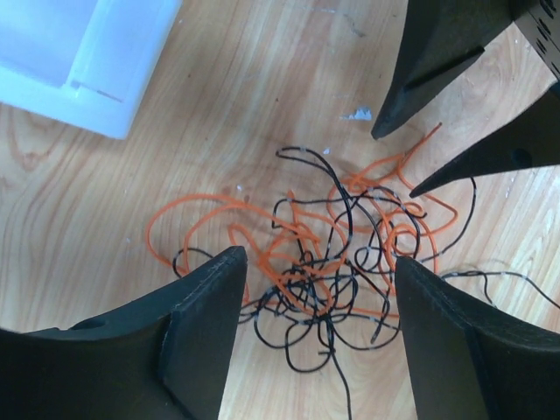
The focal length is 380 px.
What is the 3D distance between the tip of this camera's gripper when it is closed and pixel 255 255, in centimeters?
7.1

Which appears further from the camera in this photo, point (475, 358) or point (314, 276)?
point (314, 276)

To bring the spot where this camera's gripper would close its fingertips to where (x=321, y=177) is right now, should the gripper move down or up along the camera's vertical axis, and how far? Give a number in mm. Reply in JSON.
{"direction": "up", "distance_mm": 38}

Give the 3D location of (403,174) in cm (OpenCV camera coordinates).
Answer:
(7.2, -2.1, 21.4)

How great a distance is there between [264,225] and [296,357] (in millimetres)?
83

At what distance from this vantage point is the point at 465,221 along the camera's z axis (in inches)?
8.78

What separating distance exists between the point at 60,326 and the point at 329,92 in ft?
0.61

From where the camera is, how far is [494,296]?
0.23m

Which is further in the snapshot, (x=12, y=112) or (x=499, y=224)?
(x=499, y=224)

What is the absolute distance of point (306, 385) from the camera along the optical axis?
22.9 centimetres

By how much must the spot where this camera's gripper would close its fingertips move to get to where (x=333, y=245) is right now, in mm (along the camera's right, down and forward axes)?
(15, 0, 68)

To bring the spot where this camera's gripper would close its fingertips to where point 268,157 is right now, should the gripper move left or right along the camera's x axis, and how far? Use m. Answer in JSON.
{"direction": "left", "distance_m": 0.022}

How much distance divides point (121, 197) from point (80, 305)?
0.06 m

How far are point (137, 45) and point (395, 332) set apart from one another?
20.6 cm

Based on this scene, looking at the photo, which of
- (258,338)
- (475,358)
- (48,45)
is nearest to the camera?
(475,358)

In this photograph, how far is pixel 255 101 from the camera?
20.0 cm

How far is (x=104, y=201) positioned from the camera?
200 mm

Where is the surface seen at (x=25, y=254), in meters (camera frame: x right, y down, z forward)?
(-0.125, 0.022, 0.200)

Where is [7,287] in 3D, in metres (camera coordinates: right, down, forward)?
(-0.135, 0.039, 0.202)

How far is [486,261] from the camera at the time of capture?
0.23 m

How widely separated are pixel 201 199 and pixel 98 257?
0.06m

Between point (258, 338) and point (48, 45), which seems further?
point (258, 338)

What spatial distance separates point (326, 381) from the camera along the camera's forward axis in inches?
9.06

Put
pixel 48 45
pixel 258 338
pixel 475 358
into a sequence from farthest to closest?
pixel 258 338 → pixel 48 45 → pixel 475 358

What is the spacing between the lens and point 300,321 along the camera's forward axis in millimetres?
222

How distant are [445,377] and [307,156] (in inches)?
5.59

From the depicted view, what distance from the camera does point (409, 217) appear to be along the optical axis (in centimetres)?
21.8
